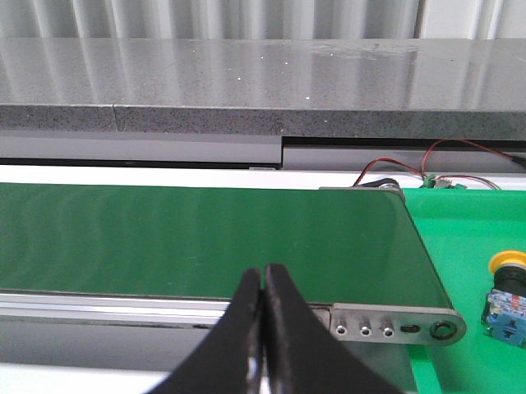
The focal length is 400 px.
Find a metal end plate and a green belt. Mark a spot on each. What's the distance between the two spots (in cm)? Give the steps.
Metal end plate: at (394, 324), depth ≈ 25.2 cm
Green belt: at (205, 238), depth ≈ 31.9 cm
Gap in the image plane ≈ 13.4 cm
Depth gap = 31.9 - 25.2 = 6.7 cm
Distance = √(gap in the image plane² + depth gap²) = √(13.4² + 6.7²) = 15.0 cm
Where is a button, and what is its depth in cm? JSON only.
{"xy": [506, 297], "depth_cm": 31.1}
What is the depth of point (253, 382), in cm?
6.3
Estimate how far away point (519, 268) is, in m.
0.338
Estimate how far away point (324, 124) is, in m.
0.527
